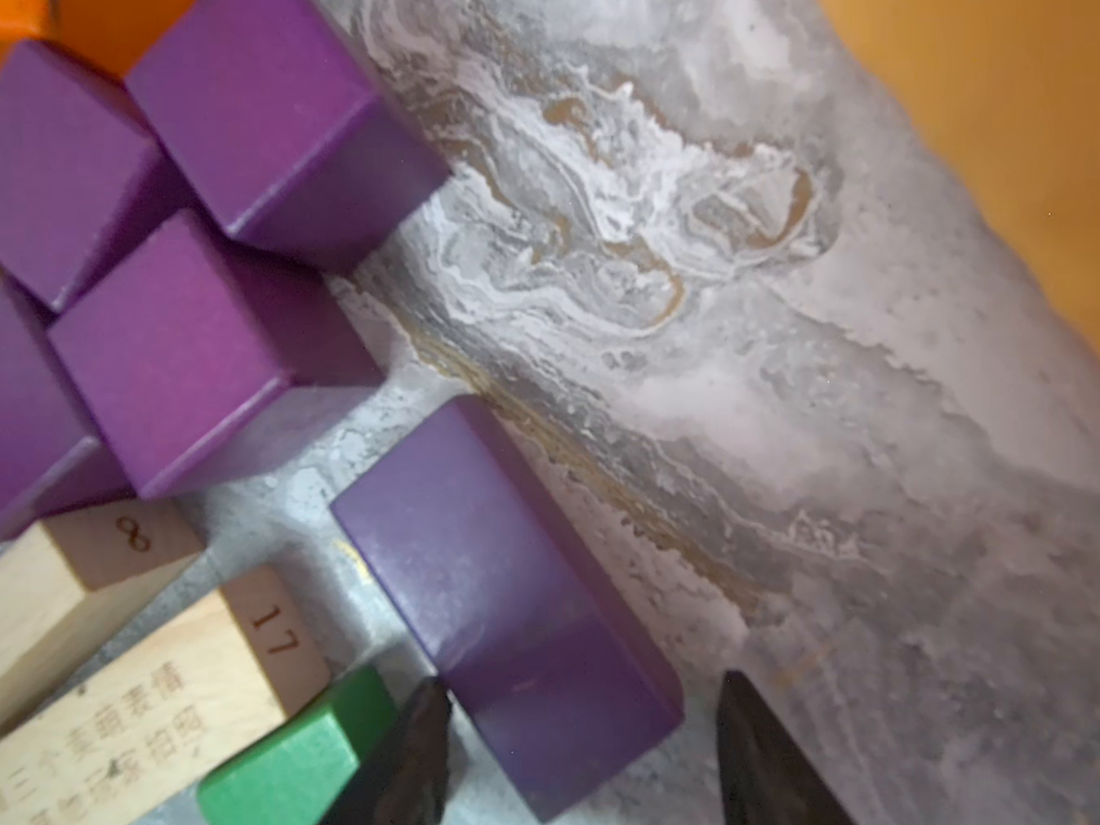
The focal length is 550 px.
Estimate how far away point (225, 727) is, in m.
0.10
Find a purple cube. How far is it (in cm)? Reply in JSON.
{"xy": [305, 155], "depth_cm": 7.8}
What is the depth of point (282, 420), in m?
0.09
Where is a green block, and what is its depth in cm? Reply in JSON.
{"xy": [266, 799], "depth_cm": 9.3}
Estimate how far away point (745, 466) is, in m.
0.10
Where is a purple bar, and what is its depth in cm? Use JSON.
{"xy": [60, 186], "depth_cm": 8.2}
